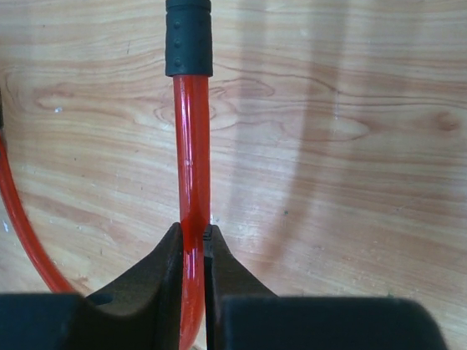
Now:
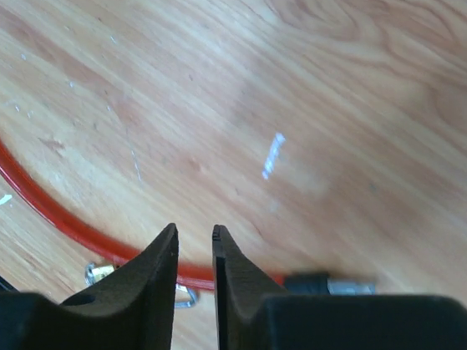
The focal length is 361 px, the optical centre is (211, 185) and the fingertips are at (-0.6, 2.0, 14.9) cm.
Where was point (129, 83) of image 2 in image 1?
[110, 210]
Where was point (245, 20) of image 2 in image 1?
[155, 136]
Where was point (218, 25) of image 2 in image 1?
[143, 146]
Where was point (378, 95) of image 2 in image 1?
[248, 143]
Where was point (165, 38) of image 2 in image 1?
[119, 169]
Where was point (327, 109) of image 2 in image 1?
[225, 168]
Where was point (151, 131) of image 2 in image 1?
[134, 239]
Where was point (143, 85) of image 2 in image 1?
[118, 207]
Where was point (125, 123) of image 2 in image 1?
[117, 241]
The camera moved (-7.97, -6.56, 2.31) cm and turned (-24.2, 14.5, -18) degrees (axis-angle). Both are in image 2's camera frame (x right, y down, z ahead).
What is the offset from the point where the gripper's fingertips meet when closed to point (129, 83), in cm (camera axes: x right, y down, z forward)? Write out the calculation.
Same point in image 1: (110, 210)
Lens distortion: small
With the camera's turn undone = (110, 210) rotated by (24.2, -14.5, 18) degrees = (11, -11)
Disparity in x = 11 − 129 = -118 px
Pixels from centre = 11 − 211 = -200 px
Depth = (focal length × move right − pixels from centre × move ahead) / disparity = (361 × (-7.97) − (-200) × 2.31) / (-118) = (-2877.17 − (-462)) / (-118) = -2415.17 / (-118) = 20.5 cm
Right of the camera = (x − centre x) × depth / focal length = (129 − 211) × 20.5 / 361 = -4.7 cm
Down from the camera = (y − centre y) × depth / focal length = (83 − 185) × 20.5 / 361 = -5.8 cm
Offset = (right, down, depth) − fingertips = (-4.7, -5.8, 20.5) − (-0.6, 2.0, 14.9) = (-4.1, -7.8, 5.6) cm
Would the fingertips close on that exact spot? no
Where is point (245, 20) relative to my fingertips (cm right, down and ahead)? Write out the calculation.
Same point in image 1: (155, 136)
Lens distortion: small
With the camera's turn undone = (155, 136) rotated by (24.2, -14.5, 18) degrees = (87, -87)
Disparity in x = 87 − 245 = -158 px
Pixels from centre = 87 − 211 = -124 px
Depth = (focal length × move right − pixels from centre × move ahead) / disparity = (361 × (-7.97) − (-124) × 2.31) / (-158) = (-2877.17 − (-286.44)) / (-158) = -2590.73 / (-158) = 16.4 cm
Right of the camera = (x − centre x) × depth / focal length = (245 − 211) × 16.4 / 361 = 1.5 cm
Down from the camera = (y − centre y) × depth / focal length = (20 − 185) × 16.4 / 361 = -7.5 cm
Offset = (right, down, depth) − fingertips = (1.5, -7.5, 16.4) − (-0.6, 2.0, 14.9) = (2.1, -9.5, 1.5) cm
Would the fingertips close on that exact spot? no
